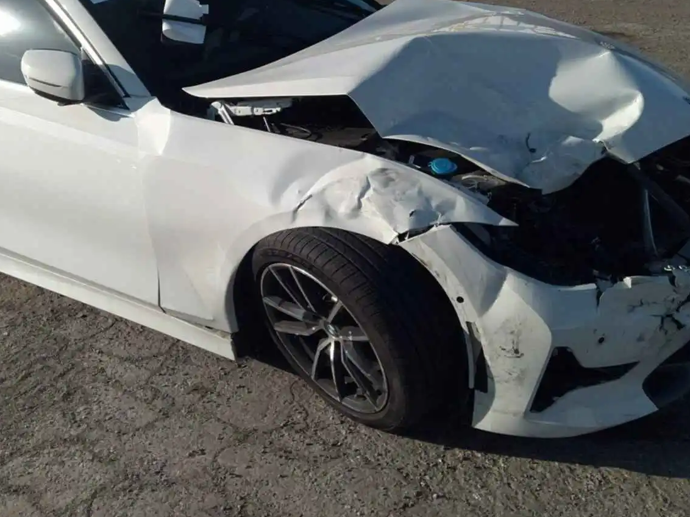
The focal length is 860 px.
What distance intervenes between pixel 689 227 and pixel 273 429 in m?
1.49

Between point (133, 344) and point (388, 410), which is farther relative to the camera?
point (133, 344)

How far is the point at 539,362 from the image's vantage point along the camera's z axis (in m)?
2.53

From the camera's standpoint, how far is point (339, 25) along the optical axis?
3842mm

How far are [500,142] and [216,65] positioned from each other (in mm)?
1189

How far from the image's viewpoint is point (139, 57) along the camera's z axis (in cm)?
317

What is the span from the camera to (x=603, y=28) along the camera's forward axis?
8.71 meters

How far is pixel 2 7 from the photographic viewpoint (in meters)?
3.36

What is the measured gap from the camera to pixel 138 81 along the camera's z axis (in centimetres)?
310

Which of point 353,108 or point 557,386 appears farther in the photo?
point 353,108

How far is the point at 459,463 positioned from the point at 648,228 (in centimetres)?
95

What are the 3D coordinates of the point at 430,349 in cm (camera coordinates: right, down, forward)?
(25, 27, 261)

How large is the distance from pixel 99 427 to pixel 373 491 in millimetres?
1015

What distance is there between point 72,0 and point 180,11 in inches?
16.6

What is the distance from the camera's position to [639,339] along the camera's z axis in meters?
2.60

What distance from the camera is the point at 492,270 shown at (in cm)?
250

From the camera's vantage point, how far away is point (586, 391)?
264cm

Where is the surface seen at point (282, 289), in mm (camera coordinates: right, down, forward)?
(-211, 103, 2884)

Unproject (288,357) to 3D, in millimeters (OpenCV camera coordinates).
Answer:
(-201, 346, 3034)

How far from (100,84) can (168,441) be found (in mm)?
1306
